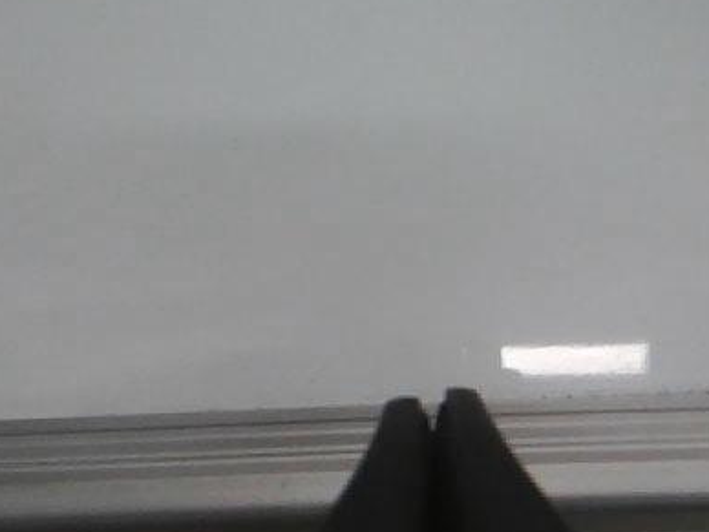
Query: How far is the board at (428, 128) from the end effector fingertips?
A: 3.4 inches
B: 1.6 inches
Result: A: 3.4 inches
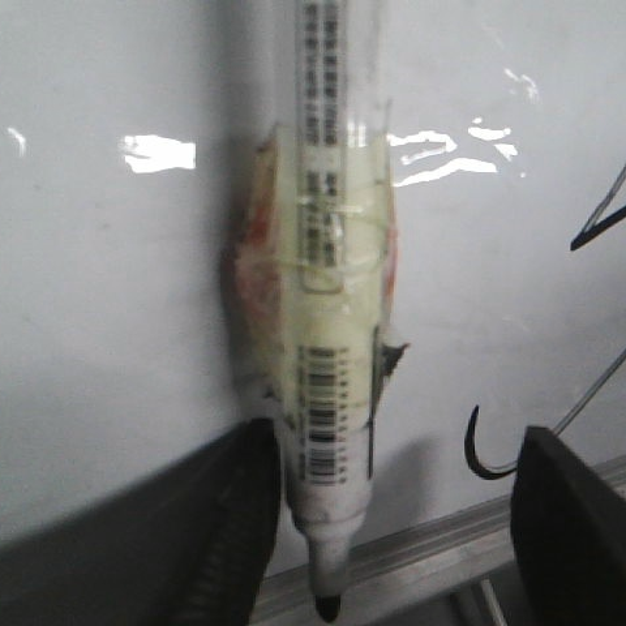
Query: How far is the marker at (330, 326) from the end effector fingertips?
A: 0.8 inches
B: 3.8 inches
C: 1.4 inches
D: 2.3 inches
Result: C: 1.4 inches
